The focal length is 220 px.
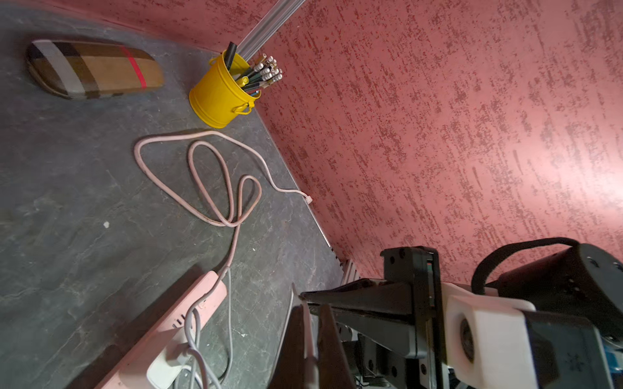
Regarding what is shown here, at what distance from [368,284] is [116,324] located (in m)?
0.278

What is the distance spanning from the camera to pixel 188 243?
1.118ft

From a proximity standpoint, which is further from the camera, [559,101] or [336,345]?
[559,101]

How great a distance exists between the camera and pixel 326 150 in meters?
0.693

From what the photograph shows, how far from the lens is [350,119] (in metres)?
0.639

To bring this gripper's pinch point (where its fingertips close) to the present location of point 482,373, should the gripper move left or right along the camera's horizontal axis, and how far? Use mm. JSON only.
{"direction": "right", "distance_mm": 72}

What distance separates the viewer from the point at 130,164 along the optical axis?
31.4 cm

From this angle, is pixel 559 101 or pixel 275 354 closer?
pixel 275 354

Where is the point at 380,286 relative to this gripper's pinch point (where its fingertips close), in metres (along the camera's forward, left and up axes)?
(0.073, -0.055, -0.016)

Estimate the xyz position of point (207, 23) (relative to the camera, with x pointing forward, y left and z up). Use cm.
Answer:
(50.9, 23.6, 36.9)

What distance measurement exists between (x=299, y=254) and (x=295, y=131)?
366 millimetres

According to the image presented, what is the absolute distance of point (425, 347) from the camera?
0.152 m

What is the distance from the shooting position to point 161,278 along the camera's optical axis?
0.294 m

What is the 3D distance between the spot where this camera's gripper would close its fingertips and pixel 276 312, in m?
0.382

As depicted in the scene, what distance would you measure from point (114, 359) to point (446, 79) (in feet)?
2.472

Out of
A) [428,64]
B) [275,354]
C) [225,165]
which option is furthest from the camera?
[428,64]

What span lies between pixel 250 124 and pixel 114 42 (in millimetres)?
290

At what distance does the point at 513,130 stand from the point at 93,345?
0.821 metres

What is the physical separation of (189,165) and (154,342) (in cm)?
25.8

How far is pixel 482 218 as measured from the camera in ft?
1.980

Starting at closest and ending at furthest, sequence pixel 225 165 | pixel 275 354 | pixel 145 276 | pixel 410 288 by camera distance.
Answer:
pixel 410 288, pixel 145 276, pixel 275 354, pixel 225 165

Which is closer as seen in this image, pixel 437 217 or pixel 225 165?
pixel 225 165

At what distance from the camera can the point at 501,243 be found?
23.88 inches

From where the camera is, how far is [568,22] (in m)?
0.440

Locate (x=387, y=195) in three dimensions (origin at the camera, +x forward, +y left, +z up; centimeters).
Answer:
(67.2, -24.2, -0.7)

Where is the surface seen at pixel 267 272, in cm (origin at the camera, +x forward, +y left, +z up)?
(45.2, 8.6, -15.4)

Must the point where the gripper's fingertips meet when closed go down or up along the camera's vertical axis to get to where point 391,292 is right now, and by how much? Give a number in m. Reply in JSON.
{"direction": "down", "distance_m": 0.019}
